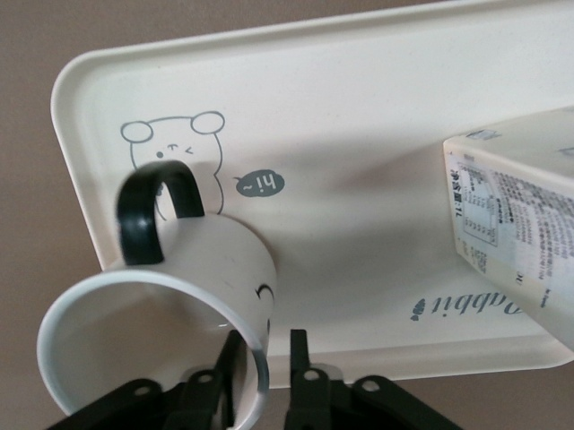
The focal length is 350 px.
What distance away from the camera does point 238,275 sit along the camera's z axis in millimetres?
152

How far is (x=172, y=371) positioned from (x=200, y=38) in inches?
7.12

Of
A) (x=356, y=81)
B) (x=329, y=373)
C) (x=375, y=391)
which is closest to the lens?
(x=375, y=391)

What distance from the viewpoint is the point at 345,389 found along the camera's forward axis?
118mm

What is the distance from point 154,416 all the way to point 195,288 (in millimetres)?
42

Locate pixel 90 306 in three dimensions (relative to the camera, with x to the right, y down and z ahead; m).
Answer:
(-0.088, 0.039, 0.152)

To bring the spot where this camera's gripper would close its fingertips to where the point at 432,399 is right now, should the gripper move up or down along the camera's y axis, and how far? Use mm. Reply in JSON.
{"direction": "down", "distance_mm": 69}

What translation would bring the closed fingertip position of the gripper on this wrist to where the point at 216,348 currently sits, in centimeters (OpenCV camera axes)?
(-3.7, 2.1, 5.8)

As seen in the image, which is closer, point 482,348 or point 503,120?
point 503,120

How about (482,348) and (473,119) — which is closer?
(473,119)

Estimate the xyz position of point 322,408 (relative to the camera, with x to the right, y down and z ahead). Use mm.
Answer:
(9, 52, 95)

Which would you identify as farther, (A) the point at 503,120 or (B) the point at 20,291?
(B) the point at 20,291

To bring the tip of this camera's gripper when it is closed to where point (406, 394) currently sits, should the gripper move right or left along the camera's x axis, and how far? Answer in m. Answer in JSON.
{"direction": "right", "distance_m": 0.046}

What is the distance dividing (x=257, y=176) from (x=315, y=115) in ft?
0.153

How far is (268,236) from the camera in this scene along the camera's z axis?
21.3 centimetres

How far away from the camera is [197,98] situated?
187 mm

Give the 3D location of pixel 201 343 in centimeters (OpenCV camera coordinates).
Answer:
(-5.7, 8.0, 22.2)

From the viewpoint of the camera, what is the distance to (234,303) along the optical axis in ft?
0.439

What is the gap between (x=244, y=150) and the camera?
19.6cm

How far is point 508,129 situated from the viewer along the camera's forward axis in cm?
16.9

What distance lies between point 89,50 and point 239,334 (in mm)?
167

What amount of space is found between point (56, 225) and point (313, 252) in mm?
163

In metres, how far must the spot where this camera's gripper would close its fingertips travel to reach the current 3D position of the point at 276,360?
0.086

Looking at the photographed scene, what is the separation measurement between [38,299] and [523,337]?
1.080ft

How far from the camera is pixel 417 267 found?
217 mm

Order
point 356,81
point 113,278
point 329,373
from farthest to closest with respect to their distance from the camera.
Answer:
1. point 329,373
2. point 356,81
3. point 113,278

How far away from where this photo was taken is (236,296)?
13.8 centimetres
